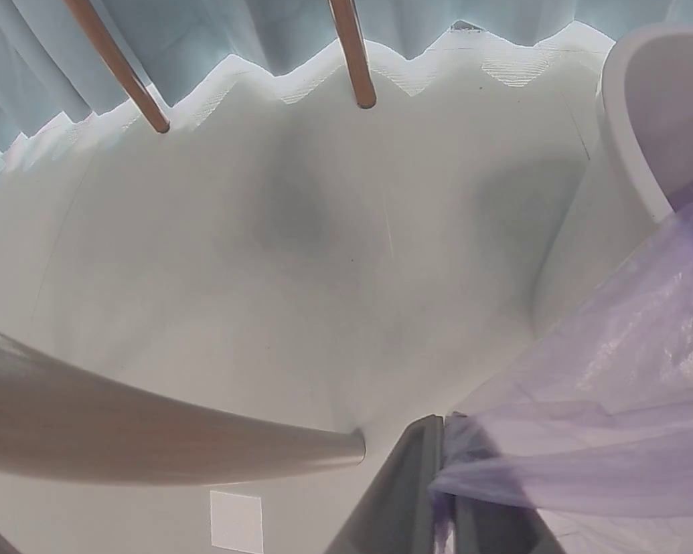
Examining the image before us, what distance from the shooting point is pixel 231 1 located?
42.0 centimetres

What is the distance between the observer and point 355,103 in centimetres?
48.5

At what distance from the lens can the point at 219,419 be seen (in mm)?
126

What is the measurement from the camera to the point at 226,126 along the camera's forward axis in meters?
0.534

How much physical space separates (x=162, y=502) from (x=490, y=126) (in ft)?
2.000

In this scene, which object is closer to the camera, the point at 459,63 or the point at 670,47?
the point at 670,47

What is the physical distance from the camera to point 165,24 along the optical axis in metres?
0.436

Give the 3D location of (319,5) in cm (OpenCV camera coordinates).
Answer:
(-6.3, -40.2, 44.3)

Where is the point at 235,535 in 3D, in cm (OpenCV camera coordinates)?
(-12.6, 26.1, 31.6)

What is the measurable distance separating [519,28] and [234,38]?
1.531 ft

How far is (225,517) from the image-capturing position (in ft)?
1.065

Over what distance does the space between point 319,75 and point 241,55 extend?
15.6 cm

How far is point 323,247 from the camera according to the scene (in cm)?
40.3

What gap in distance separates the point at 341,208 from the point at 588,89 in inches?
17.11

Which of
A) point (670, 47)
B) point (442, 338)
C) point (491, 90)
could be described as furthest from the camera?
point (491, 90)

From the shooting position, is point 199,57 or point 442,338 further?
point 199,57

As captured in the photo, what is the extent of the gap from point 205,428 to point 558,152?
1.522 ft

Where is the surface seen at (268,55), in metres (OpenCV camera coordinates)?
(-0.133, -0.327, 0.474)

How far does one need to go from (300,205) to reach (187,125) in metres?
0.304

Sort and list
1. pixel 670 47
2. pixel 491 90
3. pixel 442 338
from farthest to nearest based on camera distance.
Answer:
pixel 491 90, pixel 442 338, pixel 670 47

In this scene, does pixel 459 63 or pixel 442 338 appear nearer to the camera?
pixel 442 338

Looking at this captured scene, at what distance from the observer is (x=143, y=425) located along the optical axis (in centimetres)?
8.8

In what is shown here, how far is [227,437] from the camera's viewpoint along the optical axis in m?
0.125
